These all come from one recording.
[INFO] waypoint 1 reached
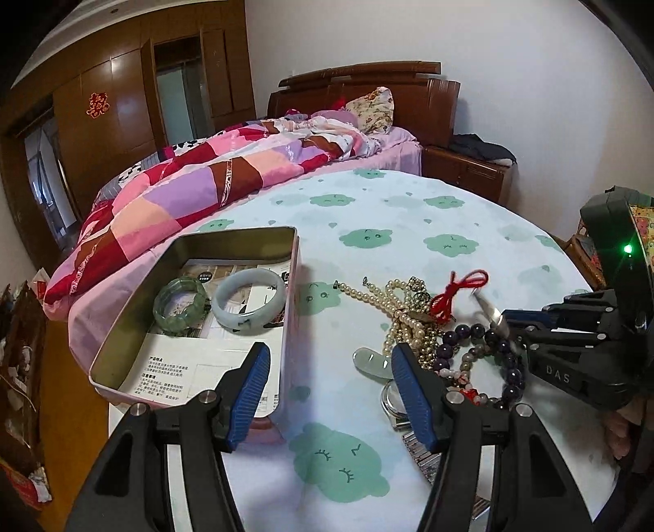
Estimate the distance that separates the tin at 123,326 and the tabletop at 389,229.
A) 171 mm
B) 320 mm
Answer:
B) 320 mm
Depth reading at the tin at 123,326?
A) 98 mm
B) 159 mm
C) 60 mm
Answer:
B) 159 mm
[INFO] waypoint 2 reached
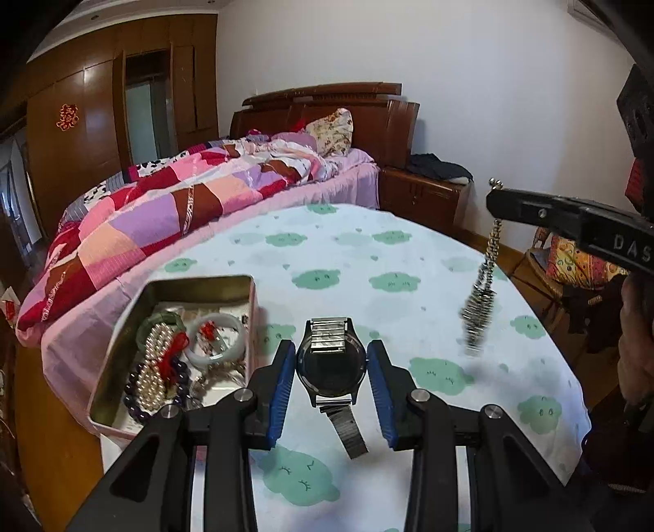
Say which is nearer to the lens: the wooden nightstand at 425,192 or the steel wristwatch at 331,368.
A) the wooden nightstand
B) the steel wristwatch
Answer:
B) the steel wristwatch
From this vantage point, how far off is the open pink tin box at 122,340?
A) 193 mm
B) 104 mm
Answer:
A) 193 mm
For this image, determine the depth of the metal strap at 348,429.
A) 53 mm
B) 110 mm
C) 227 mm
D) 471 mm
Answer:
B) 110 mm
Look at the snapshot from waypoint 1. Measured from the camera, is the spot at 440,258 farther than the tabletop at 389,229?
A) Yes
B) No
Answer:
B) No
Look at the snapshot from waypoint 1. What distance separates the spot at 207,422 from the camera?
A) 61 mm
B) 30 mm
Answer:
A) 61 mm
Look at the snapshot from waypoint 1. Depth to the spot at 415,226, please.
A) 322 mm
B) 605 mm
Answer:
A) 322 mm
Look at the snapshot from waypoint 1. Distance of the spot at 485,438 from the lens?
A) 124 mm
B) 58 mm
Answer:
B) 58 mm
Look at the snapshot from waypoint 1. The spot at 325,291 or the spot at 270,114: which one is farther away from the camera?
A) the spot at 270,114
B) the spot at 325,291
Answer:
A) the spot at 270,114
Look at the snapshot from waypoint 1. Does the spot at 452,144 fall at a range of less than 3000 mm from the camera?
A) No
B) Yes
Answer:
B) Yes
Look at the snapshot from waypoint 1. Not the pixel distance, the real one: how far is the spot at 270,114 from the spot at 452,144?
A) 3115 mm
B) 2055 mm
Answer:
B) 2055 mm
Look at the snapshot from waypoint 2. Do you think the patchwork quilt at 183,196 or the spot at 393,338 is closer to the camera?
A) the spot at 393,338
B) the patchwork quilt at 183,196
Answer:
A) the spot at 393,338
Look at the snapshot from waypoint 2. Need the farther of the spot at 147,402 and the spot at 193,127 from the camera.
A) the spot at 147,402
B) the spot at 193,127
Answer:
B) the spot at 193,127
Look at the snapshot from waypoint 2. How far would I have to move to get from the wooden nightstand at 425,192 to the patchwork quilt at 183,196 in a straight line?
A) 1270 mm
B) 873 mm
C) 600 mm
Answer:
A) 1270 mm
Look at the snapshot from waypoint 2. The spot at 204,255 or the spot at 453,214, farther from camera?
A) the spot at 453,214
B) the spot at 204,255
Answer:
A) the spot at 453,214
